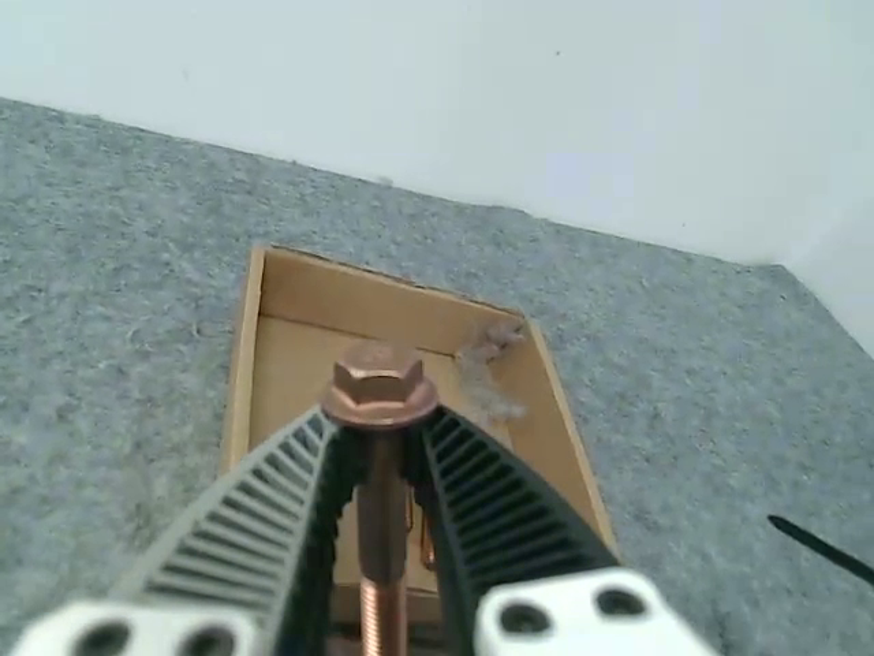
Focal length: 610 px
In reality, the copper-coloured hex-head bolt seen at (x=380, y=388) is 0.019 m wide.
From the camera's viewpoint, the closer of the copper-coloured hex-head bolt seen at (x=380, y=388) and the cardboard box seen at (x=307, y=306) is the copper-coloured hex-head bolt.
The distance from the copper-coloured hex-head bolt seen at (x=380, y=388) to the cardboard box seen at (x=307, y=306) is 0.210 m.
